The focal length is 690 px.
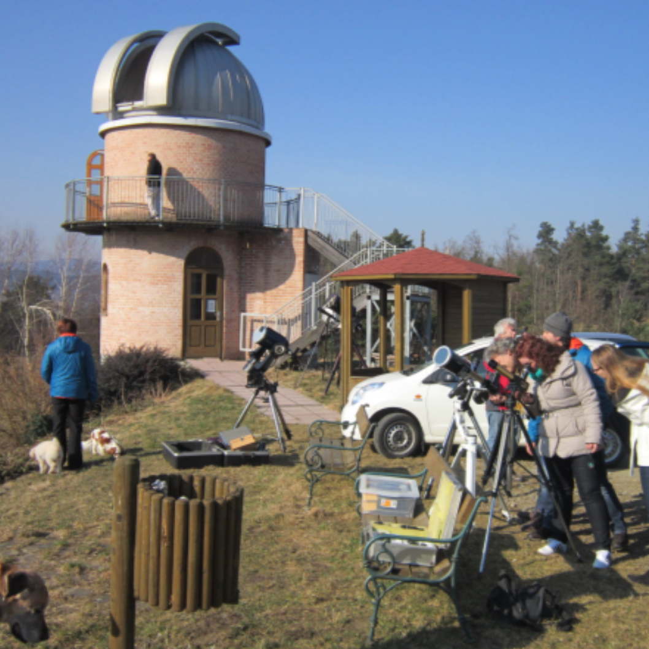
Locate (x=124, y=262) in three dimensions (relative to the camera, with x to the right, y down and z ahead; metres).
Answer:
(-5.91, -1.84, 20.27)

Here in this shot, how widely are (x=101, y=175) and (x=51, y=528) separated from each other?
1768cm

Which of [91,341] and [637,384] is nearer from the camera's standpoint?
[637,384]

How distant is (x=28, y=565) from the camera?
18.0 ft

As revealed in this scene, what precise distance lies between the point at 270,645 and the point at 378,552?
0.82 metres

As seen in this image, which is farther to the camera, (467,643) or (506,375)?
(506,375)

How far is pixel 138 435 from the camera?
11.3 meters

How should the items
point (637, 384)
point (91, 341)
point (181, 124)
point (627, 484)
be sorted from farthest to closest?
1. point (91, 341)
2. point (181, 124)
3. point (627, 484)
4. point (637, 384)

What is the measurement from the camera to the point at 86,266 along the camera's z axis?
58.3 meters

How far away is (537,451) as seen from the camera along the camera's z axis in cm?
546

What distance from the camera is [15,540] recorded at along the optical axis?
6.15 m

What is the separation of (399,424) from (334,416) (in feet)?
11.2

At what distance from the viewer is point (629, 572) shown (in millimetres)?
5148

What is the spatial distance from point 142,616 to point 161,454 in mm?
5194

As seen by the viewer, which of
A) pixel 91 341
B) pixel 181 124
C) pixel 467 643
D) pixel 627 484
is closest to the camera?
pixel 467 643

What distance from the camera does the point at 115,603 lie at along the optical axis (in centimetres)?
336

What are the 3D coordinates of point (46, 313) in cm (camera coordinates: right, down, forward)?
(-1864, -76, 4616)

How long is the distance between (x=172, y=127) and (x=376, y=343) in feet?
28.3

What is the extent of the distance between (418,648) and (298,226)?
17572 millimetres

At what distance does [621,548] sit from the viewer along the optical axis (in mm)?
5582

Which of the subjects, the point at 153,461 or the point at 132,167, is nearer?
the point at 153,461

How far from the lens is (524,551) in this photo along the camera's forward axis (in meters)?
5.59

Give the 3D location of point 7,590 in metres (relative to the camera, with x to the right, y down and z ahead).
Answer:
(-1.21, 1.02, 2.62)
